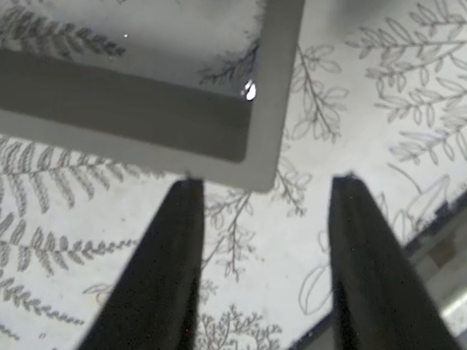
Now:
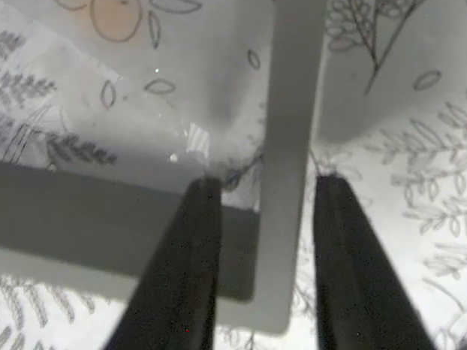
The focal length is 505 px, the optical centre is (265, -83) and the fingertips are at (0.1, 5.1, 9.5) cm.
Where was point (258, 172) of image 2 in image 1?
[252, 63]
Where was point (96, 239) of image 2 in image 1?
[105, 116]
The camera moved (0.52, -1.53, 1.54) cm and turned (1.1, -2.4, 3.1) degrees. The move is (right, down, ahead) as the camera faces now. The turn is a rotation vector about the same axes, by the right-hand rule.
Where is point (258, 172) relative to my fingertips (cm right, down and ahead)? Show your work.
Match in image 1: (252, 63)
Lens distortion: small
Without the rotation = (252, 63) rotated by (-1.1, 2.4, -3.1) degrees = (281, 74)
Parallax in y = 74 - 172 = -98 px
Pixels from centre = 74 - (-83) = 157 px
Depth = (focal length * move down - pixels from centre * move ahead) / parallax = (505 * (-1.53) - 157 * 1.54) / (-98) = (-772.65 - 241.78) / (-98) = -1014.43 / (-98) = 10.4 cm
Right of the camera ~ -0.1 cm
Down from the camera ~ 4.9 cm
From the fingertips = (right, down, depth) - fingertips = (-0.1, 4.9, 10.4) - (0.1, 5.1, 9.5) = (-0.2, -0.2, 0.9) cm
Between the fingers? maybe
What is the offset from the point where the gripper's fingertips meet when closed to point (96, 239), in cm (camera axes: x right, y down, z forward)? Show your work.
Match in image 1: (105, 116)
Lens distortion: small
Without the rotation = (105, 116) rotated by (-1.1, 2.4, -3.1) degrees = (138, 133)
Parallax in y = 133 - 239 = -106 px
Pixels from centre = 133 - (-83) = 216 px
Depth = (focal length * move down - pixels from centre * move ahead) / parallax = (505 * (-1.53) - 216 * 1.54) / (-106) = (-772.65 - 332.64) / (-106) = -1105.29 / (-106) = 10.4 cm
Right of the camera ~ -3.5 cm
Down from the camera ~ 6.2 cm
From the fingertips = (right, down, depth) - fingertips = (-3.5, 6.2, 10.4) - (0.1, 5.1, 9.5) = (-3.6, 1.1, 0.9) cm
Between the fingers? maybe
